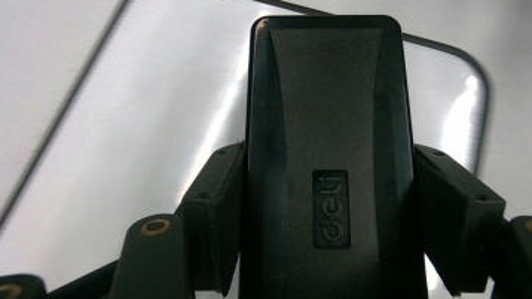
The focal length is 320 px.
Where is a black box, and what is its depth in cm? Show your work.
Location: (329, 185)
Endpoints: (247, 171), (412, 171)
Size in the image = 412 - 247 = 165 px
Actual size: about 4.2 cm
Distance from the camera = focal length * actual size / size in the image = 320 * 4.2 / 165 = 8.1 cm
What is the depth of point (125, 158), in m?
0.129
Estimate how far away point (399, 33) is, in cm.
9.1
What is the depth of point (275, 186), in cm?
8.0
